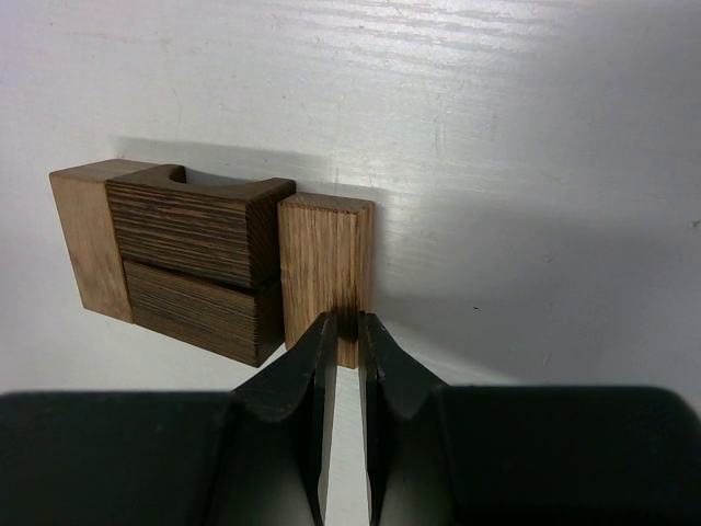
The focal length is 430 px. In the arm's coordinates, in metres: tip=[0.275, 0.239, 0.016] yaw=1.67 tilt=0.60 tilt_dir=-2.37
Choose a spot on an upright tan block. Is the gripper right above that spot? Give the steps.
Upright tan block: at (325, 263)
Where the gripper would land: (346, 321)
Gap right in the image ≈ -0.006 m
Gap up in the image ≈ 0.022 m
Image right, in the arm's axes = (cos(yaw), sin(yaw)) = (cos(1.67), sin(1.67)) = (-0.099, 0.995)
Image up, in the arm's axes = (-sin(yaw), cos(yaw)) = (-0.995, -0.099)
Move = gap right * image right + gap up * image up = -0.006 * (-0.099, 0.995) + 0.022 * (-0.995, -0.099) = (-0.021, -0.008) m
New position = tip + move = (0.275, 0.239) + (-0.021, -0.008) = (0.254, 0.231) m
Length of the move = sqrt((-0.021)^2 + (-0.008)^2) = 0.022 m
Lined up (within 0.02 m)? 0.022 >= 0.02, so no
